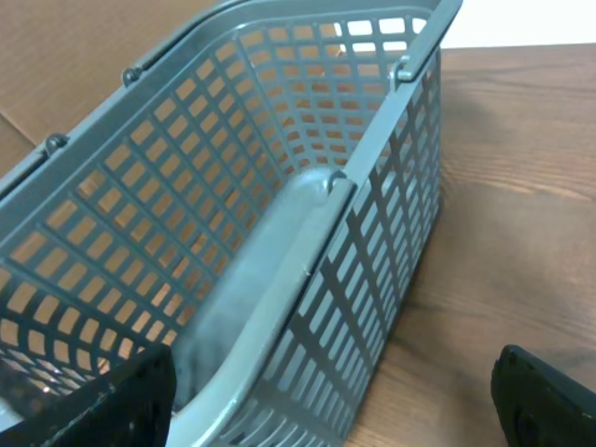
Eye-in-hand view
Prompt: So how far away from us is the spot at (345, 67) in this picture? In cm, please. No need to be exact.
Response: It's 44 cm away.

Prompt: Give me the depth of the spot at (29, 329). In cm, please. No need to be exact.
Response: I'd say 34 cm.

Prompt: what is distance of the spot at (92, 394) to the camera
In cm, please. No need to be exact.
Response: Depth: 7 cm.

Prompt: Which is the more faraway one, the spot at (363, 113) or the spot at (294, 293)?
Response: I'd go with the spot at (363, 113).

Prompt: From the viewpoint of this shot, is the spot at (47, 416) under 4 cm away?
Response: no

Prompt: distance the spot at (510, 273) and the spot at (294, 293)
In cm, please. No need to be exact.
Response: That's roughly 34 cm.

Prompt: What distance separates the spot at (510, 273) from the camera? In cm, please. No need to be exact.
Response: I'd estimate 43 cm.

